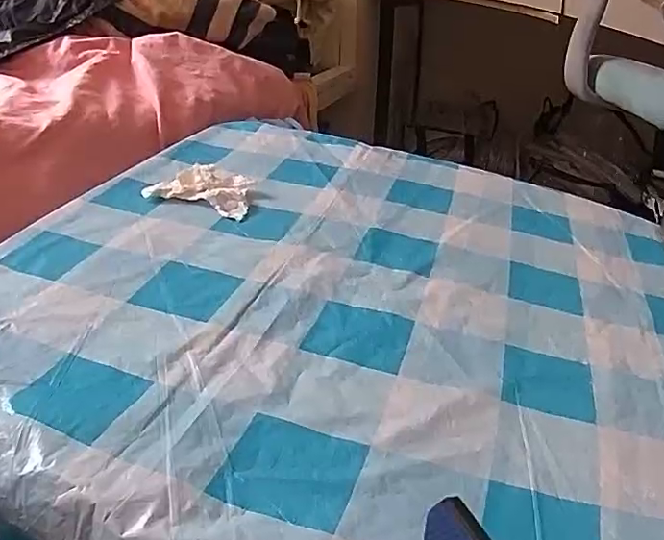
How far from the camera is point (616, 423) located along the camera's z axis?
278 mm

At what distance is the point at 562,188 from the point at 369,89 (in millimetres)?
552

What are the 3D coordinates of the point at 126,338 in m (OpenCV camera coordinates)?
(-0.109, 0.036, 0.301)

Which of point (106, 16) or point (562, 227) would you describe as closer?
point (562, 227)

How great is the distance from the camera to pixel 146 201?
459 mm

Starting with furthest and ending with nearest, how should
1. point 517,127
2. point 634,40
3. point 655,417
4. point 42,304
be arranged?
point 517,127, point 634,40, point 42,304, point 655,417

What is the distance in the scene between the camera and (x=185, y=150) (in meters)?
0.565

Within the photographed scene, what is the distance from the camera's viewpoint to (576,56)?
2.586 ft

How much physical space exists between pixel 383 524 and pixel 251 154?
429 millimetres

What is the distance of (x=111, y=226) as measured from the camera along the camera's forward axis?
16.46 inches

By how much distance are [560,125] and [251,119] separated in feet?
3.634

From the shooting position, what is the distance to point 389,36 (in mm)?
1330

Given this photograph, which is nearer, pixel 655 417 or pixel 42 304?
pixel 655 417

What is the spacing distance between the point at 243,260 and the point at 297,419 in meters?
0.152

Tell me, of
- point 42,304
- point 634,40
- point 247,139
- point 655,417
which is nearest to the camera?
point 655,417

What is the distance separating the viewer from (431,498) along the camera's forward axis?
22.6cm

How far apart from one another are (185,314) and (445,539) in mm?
246

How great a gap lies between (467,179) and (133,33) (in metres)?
0.544

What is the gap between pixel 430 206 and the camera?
0.498 meters

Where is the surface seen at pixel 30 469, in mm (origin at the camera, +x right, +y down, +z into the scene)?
(-123, 81, 210)

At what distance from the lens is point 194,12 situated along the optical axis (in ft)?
2.686

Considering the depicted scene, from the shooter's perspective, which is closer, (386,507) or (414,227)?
(386,507)

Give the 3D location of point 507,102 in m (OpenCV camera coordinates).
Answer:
(0.531, -0.498, 1.654)
